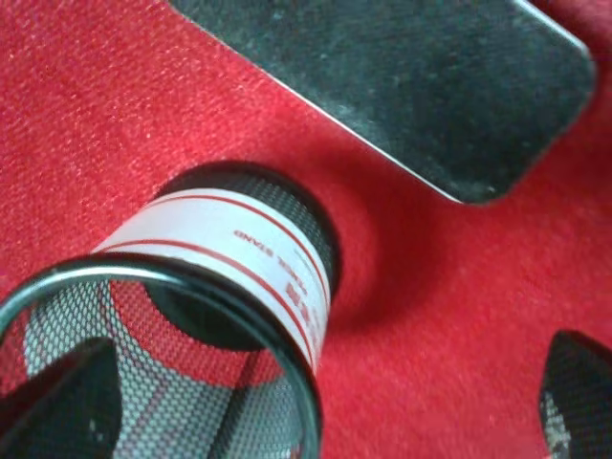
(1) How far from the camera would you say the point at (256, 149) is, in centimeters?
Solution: Roughly 21.2 cm
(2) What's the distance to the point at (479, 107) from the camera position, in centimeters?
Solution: Roughly 17.1 cm
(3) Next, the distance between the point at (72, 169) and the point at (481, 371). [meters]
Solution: Roughly 0.180 m
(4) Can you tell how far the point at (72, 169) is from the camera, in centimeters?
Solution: Roughly 22.4 cm
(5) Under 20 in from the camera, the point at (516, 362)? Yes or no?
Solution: Yes
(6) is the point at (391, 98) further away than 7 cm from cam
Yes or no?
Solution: Yes
